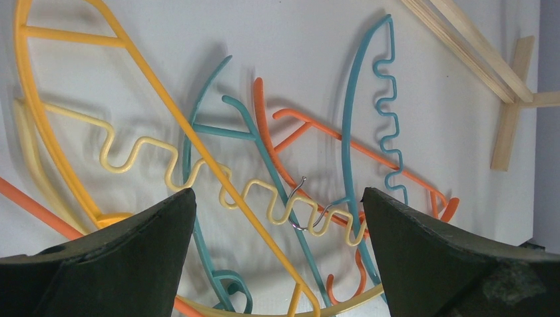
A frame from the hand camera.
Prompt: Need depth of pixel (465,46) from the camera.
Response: The depth is 16.8 inches.

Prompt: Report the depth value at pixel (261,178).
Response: 11.2 inches or so.

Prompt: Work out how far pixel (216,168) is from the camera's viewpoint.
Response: I'd estimate 9.2 inches.

